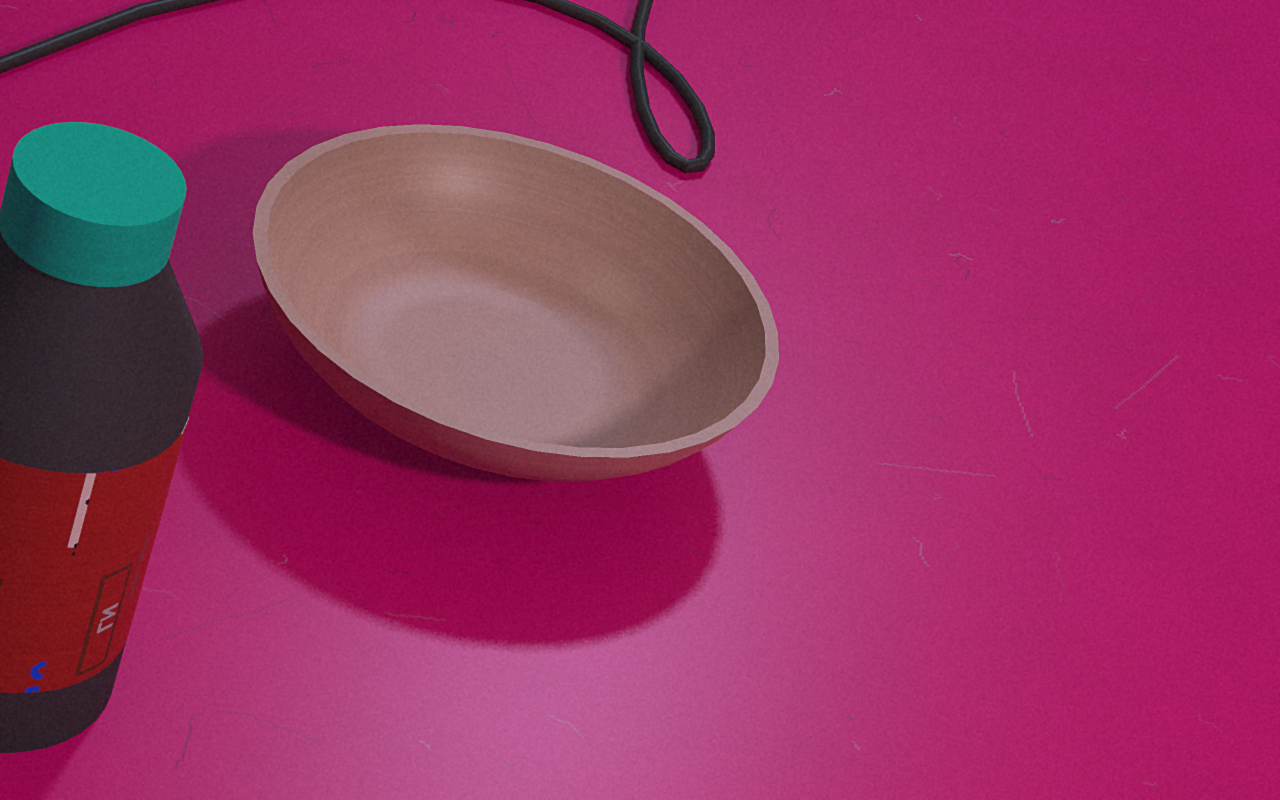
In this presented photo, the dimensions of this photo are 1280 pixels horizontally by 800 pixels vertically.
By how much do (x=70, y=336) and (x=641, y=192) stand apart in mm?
233

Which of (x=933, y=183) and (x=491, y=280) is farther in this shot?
(x=933, y=183)

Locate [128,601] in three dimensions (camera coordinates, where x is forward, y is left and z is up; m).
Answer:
(0.715, 0.093, -0.036)

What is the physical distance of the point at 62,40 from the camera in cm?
90.6

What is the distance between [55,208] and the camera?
2.171 feet

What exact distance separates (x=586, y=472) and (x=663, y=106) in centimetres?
18.5

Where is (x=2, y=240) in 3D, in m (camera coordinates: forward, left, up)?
(0.675, 0.109, 0.027)

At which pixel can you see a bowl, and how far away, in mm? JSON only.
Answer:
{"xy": [512, 302], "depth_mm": 873}

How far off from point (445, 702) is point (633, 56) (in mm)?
256

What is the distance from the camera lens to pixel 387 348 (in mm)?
845

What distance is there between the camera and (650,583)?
0.813 meters

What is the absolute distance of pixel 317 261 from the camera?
0.851 meters

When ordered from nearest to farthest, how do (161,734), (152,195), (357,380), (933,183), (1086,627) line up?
(152,195)
(161,734)
(357,380)
(1086,627)
(933,183)

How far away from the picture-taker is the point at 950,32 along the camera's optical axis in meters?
1.037

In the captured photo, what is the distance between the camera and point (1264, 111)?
1052mm

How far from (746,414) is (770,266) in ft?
0.344

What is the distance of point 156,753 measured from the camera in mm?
730

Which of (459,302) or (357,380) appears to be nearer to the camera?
(357,380)
